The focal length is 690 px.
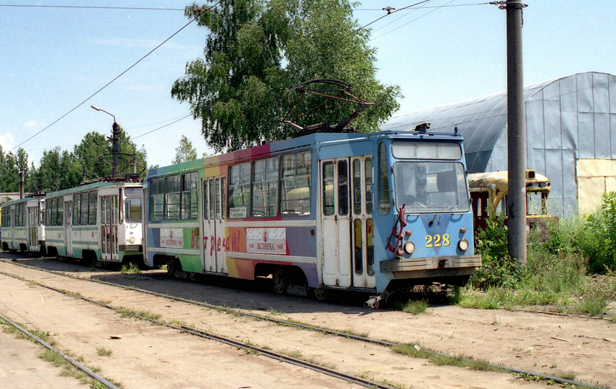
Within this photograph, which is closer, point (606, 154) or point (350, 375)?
point (350, 375)

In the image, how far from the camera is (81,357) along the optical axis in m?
8.54

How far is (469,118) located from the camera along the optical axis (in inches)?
1206

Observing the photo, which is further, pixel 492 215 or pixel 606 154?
pixel 606 154

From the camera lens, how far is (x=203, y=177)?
17.0m

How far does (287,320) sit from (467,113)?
22.5 m

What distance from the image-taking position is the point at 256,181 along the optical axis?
48.6ft

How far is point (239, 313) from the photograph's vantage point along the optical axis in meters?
12.1

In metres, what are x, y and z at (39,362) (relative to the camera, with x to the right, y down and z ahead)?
(-3.30, 2.07, 8.32)

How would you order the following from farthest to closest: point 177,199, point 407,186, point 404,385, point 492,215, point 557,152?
point 557,152
point 177,199
point 492,215
point 407,186
point 404,385

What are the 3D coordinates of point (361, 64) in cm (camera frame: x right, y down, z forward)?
(224, -546, 2906)

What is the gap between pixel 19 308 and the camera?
13.8 m

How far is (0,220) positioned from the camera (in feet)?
149

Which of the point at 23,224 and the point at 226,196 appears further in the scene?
the point at 23,224

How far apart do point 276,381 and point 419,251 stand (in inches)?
204

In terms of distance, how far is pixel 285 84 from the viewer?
30351mm

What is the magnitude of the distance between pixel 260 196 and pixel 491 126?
1639 centimetres

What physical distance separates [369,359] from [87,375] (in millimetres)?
3173

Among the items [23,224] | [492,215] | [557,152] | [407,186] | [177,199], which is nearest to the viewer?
[407,186]

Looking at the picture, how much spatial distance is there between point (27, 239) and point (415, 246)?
31043mm

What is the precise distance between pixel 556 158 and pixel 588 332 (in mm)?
20287

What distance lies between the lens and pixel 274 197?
14.2 meters

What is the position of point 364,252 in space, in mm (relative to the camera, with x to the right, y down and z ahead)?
(974, 1007, 11934)
